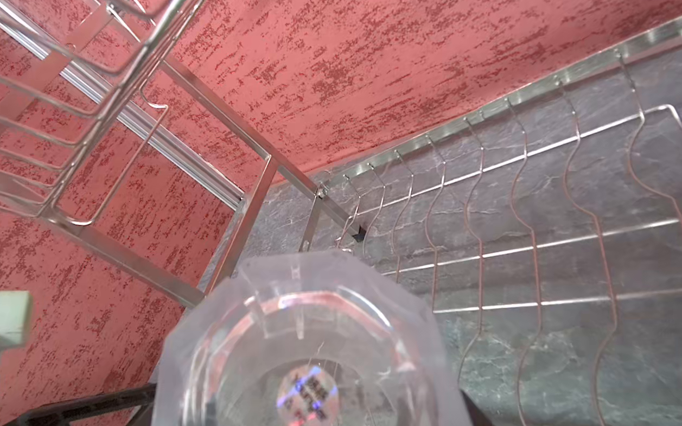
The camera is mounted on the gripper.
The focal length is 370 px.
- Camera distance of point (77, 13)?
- 53.9 cm from the camera.
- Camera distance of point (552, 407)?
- 23.9 cm from the camera.
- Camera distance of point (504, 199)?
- 34.6 cm from the camera.
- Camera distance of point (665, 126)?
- 28.9 cm from the camera.
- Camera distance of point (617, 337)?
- 23.8 cm from the camera.
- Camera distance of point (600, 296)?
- 25.6 cm from the camera.
